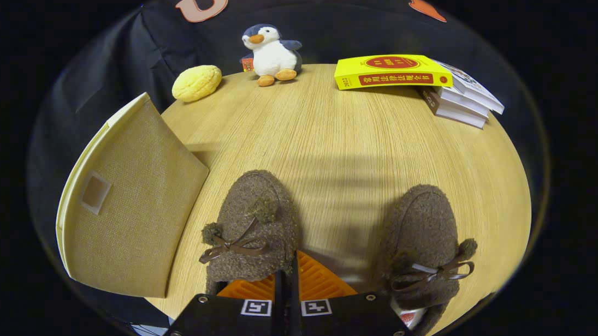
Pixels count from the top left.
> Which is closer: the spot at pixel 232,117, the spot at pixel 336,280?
That would be the spot at pixel 336,280.
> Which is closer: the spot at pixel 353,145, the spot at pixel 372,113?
That would be the spot at pixel 353,145.
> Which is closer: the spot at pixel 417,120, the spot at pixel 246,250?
That would be the spot at pixel 246,250.
